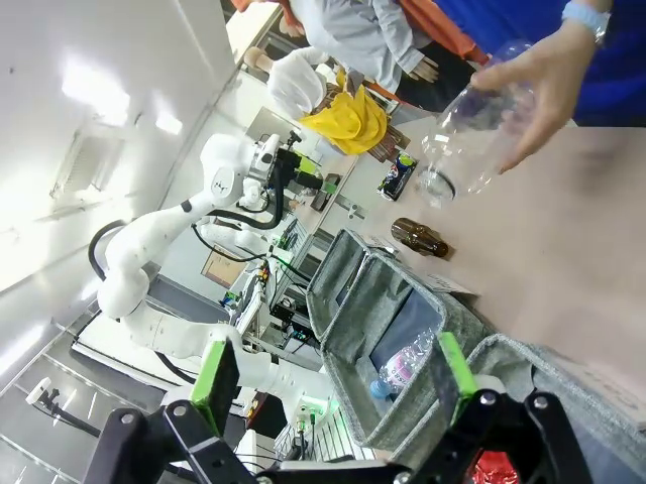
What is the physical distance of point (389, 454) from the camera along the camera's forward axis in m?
0.487

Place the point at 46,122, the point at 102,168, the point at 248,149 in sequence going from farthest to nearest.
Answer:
the point at 102,168 → the point at 46,122 → the point at 248,149

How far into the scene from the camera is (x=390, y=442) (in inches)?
16.41

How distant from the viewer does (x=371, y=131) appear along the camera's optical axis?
2.427 m

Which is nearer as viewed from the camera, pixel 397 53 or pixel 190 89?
pixel 397 53

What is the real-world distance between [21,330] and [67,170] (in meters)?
1.680

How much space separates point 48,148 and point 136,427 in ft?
9.396

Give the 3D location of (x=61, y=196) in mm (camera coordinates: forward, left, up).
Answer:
(2506, 2212, 445)

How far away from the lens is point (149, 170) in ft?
14.201

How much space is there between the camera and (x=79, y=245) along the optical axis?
3.253m

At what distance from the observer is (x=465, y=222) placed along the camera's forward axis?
0.619m

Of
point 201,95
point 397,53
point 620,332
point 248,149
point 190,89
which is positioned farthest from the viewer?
point 201,95

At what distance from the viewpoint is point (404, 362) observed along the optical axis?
1.626 feet

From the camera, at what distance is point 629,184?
0.318 metres

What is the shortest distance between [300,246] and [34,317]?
2888mm

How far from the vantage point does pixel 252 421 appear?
180.2 centimetres

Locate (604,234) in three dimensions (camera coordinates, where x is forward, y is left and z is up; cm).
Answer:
(33.4, -32.3, 1.7)

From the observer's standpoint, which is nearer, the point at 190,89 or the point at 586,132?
the point at 586,132

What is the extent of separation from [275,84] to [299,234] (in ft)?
3.477

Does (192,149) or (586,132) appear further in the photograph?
(192,149)

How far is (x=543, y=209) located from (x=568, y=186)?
0.167 feet

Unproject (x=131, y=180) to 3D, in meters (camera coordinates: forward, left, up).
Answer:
(3.918, 2.296, 0.813)

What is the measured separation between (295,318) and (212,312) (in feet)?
10.979
